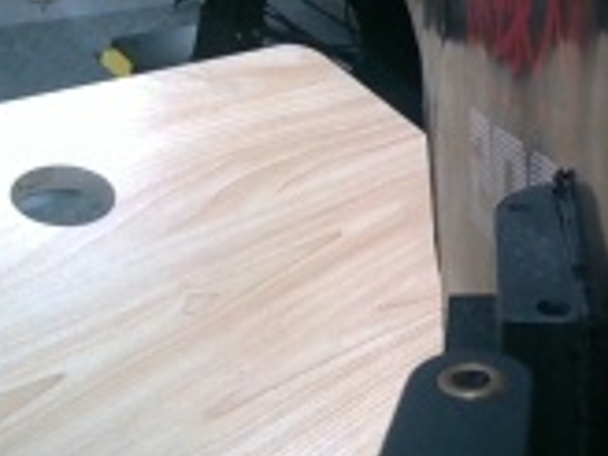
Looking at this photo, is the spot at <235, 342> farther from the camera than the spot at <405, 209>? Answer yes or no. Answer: No
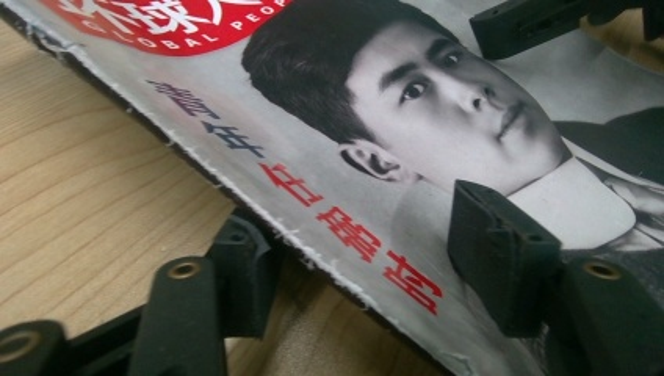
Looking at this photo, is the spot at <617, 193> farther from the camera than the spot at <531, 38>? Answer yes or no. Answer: No
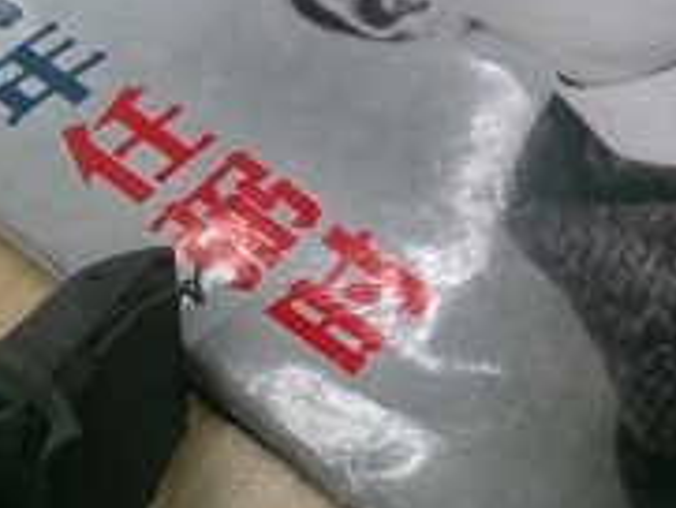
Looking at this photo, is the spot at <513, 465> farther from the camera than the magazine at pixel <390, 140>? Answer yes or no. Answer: No
